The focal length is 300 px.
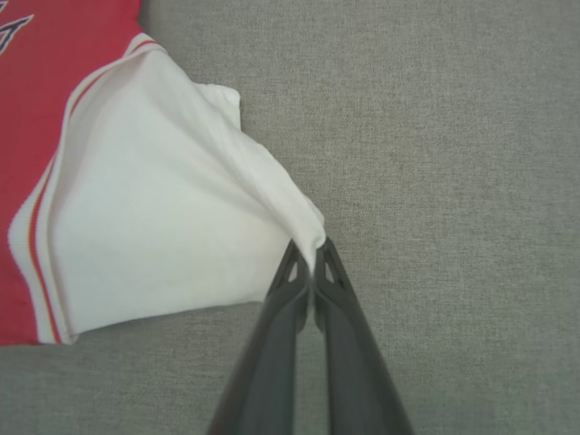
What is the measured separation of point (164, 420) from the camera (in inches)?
5.62

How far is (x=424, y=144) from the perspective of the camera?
16.0cm

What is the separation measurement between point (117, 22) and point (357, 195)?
175 mm

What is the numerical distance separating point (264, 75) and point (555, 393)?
22.5 centimetres

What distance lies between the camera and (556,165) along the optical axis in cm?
15.6

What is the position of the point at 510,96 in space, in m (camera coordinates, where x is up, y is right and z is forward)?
(0.071, 0.129, 0.165)

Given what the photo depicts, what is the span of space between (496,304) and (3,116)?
278 millimetres

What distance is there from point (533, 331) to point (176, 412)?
17.9 centimetres

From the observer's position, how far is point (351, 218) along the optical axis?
0.502ft

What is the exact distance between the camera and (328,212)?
0.154m

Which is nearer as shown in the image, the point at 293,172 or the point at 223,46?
the point at 293,172

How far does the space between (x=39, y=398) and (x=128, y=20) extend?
21.5 centimetres

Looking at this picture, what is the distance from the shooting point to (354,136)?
16.2 centimetres

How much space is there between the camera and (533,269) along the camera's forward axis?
14.5cm

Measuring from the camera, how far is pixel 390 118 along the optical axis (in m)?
0.164

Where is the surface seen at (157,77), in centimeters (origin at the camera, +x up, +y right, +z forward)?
(7.0, -6.6, 14.8)

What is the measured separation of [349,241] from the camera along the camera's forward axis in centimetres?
15.1

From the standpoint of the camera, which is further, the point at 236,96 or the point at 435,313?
the point at 236,96

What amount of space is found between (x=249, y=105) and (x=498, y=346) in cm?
18.1

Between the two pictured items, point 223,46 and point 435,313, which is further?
point 223,46

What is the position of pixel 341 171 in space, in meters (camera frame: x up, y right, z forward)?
(0.024, 0.028, 0.158)
